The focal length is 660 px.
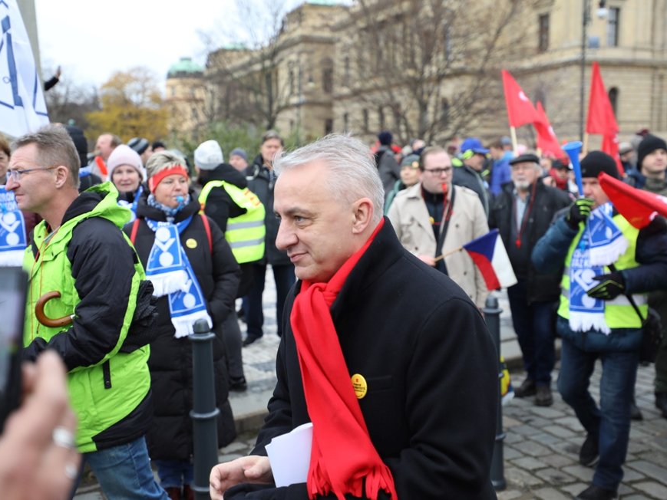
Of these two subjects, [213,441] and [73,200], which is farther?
[213,441]

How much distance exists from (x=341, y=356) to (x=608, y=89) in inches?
2134

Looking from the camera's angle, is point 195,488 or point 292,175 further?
point 195,488

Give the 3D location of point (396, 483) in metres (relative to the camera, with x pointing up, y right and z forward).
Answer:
(-0.68, 0.18, 1.91)

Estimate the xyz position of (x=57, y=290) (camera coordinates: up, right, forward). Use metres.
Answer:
(-0.18, -1.23, 2.93)

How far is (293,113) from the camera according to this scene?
65422mm

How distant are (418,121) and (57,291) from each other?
23534 millimetres

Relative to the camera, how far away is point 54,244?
2940 mm

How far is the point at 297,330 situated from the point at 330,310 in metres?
0.15

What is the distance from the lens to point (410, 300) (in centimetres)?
200

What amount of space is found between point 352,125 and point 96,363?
33647 millimetres

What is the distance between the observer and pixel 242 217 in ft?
21.7

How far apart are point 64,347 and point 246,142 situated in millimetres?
20574

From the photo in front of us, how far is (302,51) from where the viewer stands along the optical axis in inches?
1870

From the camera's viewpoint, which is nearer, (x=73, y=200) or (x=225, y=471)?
(x=225, y=471)

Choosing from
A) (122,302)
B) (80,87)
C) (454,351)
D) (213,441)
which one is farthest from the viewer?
(80,87)

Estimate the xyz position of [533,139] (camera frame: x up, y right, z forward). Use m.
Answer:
(5.29, 9.53, 31.34)

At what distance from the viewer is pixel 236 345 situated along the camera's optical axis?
611cm

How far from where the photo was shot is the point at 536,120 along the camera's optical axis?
7.48m

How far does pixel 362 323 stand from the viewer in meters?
2.04

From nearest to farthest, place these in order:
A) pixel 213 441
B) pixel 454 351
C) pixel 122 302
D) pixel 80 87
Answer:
pixel 454 351
pixel 122 302
pixel 213 441
pixel 80 87

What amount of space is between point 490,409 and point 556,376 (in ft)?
18.3

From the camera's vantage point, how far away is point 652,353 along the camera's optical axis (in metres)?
4.41
